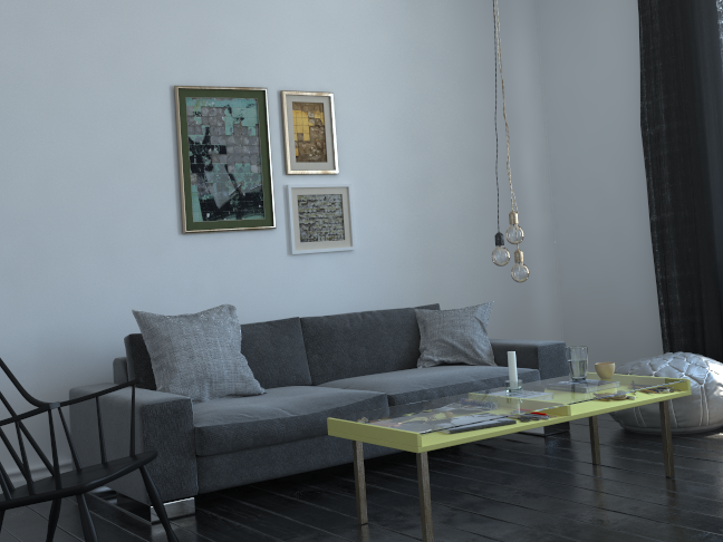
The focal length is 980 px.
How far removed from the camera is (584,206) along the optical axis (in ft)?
21.6

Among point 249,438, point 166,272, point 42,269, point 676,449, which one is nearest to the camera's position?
point 249,438

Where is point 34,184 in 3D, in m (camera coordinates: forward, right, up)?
(5.00, -1.63, 0.44)

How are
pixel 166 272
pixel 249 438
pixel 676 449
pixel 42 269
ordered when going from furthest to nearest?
pixel 166 272 → pixel 42 269 → pixel 676 449 → pixel 249 438

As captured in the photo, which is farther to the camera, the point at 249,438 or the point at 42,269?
the point at 42,269

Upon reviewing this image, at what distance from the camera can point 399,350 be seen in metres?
5.58

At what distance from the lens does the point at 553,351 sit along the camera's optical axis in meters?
5.26

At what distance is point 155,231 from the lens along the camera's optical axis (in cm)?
533

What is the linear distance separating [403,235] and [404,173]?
40cm

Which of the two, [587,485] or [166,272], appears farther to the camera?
[166,272]

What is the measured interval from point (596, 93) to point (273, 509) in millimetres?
3672

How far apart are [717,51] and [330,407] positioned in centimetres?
300

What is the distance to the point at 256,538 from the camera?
3733mm

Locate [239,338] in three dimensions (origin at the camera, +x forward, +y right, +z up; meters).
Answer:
(4.99, -0.61, -0.33)

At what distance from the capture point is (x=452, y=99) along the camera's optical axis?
6416 mm

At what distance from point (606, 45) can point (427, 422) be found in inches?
181

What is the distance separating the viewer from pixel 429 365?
5528mm

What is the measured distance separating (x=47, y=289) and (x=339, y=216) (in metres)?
1.74

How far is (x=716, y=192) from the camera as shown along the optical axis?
548 cm

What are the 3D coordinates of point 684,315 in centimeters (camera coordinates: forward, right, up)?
(575, 192, -26)

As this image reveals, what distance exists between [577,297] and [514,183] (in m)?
0.89

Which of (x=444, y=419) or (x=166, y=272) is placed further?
(x=444, y=419)

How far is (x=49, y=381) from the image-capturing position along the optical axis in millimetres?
5019
